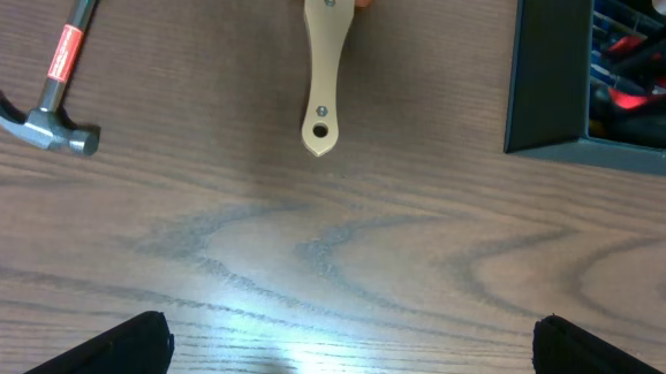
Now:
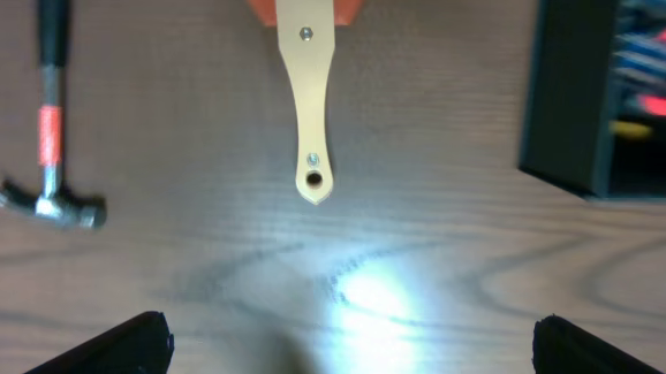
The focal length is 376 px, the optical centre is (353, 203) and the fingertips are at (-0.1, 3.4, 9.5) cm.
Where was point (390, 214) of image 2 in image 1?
[385, 182]
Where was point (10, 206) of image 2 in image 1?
out of view
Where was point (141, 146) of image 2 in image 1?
[151, 82]
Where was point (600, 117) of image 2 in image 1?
[587, 61]
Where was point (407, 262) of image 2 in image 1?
[399, 237]
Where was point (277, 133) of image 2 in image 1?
[287, 91]
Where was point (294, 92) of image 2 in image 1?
[312, 49]
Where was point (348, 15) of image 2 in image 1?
out of view
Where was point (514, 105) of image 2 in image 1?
[500, 96]
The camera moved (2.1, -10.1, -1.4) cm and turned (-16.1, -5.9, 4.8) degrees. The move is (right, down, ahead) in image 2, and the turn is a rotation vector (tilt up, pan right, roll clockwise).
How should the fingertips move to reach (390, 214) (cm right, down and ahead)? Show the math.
Same point in image 1: (385, 182)
Lens distortion: small
Corrected for the turn = (385, 182) rotated by (16.1, 5.9, -4.8) degrees = (421, 66)
Shift in y = 66 - 214 = -148 px
Pixels from centre = 66 - 203 = -137 px
Depth = (focal length × move down - pixels from centre × move ahead) / shift = (376 × (-10.1) - (-137) × (-1.4)) / (-148) = (-3797.6 - 191.8) / (-148) = -3989.4 / (-148) = 27.0 cm
Right of the camera = (x - centre x) × depth / focal length = (390 - 353) × 27.0 / 376 = 2.7 cm
Down from the camera = (y - centre y) × depth / focal length = (214 - 203) × 27.0 / 376 = 0.8 cm
From the fingertips = (right, down, depth) - fingertips = (2.7, 0.8, 27.0) - (-0.1, 3.4, 9.5) = (2.8, -2.6, 17.5) cm
Between the fingers? no
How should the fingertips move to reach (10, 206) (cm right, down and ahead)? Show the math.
Same point in image 1: out of view, so can't triangulate
Depth by eye ≈ 24.1 cm
Right of the camera ≈ -22.3 cm
Down from the camera ≈ 0.2 cm
From the fingertips = (right, down, depth) - fingertips = (-22.3, 0.2, 24.1) - (-0.1, 3.4, 9.5) = (-22.2, -3.2, 14.6) cm
Between the fingers? no
